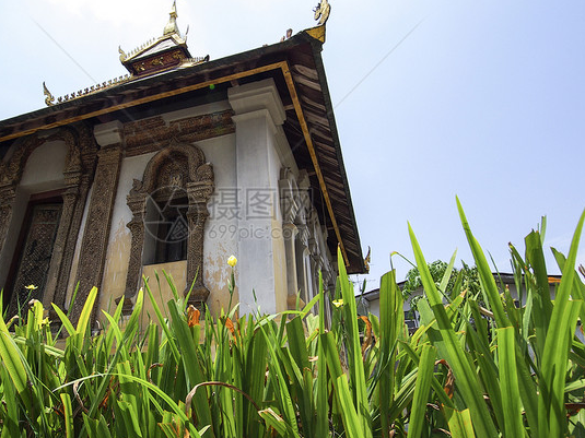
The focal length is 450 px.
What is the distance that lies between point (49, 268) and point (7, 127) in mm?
2020

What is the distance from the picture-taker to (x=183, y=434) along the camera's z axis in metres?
0.99

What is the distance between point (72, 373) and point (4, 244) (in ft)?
18.3

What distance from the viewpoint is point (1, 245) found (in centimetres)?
577

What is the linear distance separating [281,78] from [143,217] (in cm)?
246

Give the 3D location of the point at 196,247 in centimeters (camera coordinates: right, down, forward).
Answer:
(-111, 32, 508)

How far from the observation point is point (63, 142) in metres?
6.35

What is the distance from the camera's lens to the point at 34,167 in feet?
20.8

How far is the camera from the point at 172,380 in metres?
1.17

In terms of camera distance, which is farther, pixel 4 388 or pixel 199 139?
pixel 199 139

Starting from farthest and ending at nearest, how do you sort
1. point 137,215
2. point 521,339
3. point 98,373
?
point 137,215 > point 98,373 > point 521,339

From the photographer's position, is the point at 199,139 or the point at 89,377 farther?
the point at 199,139

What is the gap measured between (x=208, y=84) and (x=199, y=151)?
34.5 inches

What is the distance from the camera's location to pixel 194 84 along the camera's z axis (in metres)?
5.20

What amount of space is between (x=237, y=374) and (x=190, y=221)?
436cm

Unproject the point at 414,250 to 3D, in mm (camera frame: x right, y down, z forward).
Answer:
(236, 62, 943)

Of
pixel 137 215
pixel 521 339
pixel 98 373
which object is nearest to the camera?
pixel 521 339

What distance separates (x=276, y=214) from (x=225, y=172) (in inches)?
34.1

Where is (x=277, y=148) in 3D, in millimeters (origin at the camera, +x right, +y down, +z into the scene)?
(-230, -962, 6130)

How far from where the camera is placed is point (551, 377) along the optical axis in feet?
2.48

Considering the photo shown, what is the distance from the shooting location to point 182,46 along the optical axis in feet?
33.3

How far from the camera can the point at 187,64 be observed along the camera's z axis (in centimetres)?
939
